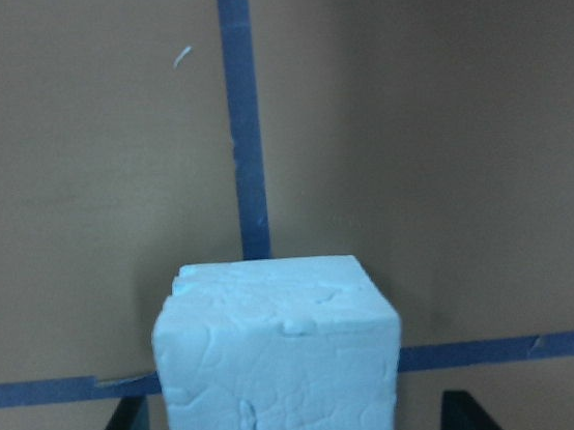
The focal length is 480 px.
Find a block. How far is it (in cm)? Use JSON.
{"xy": [276, 351], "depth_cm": 11.4}
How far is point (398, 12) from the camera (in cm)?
15.3
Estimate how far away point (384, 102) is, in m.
0.158
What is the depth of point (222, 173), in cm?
16.3
